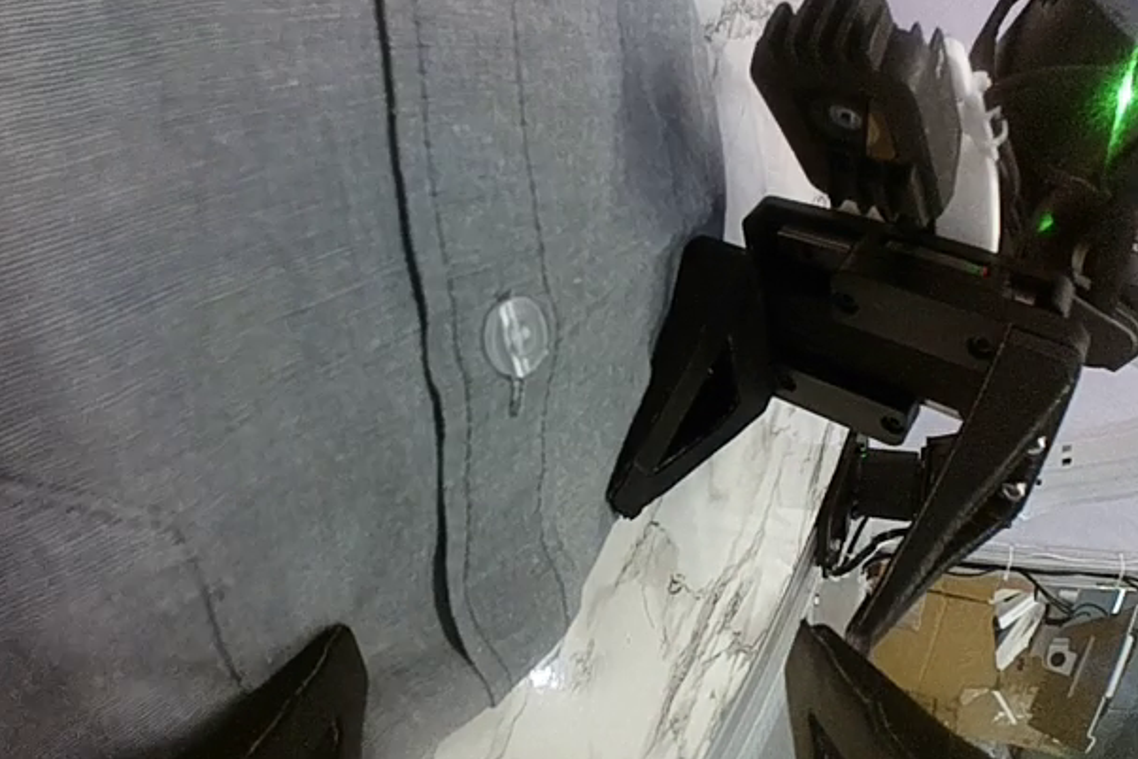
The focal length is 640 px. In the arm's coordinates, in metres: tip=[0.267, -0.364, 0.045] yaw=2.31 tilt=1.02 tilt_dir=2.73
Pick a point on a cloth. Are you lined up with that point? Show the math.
Cloth: pixel (282, 121)
Where the gripper would land if lowered straight down: (431, 612)
Error right in the picture ≈ -0.027 m
Error up in the picture ≈ 0.086 m
Picture right, in the arm's axes = (cos(yaw), sin(yaw)) = (cos(2.31), sin(2.31)) = (-0.674, 0.739)
Picture up, in the arm's axes = (-sin(yaw), cos(yaw)) = (-0.739, -0.674)
Move = error right × picture right + error up × picture up = -0.027 × (-0.674, 0.739) + 0.086 × (-0.739, -0.674) = (-0.045, -0.078) m
Goal = tip + move = (0.267, -0.364) + (-0.045, -0.078) = (0.222, -0.442) m
Distance to move = √((-0.045)² + (-0.078)²) = 0.090 m
Lined up (within 0.02 m)? 0.090 ≥ 0.02, so no
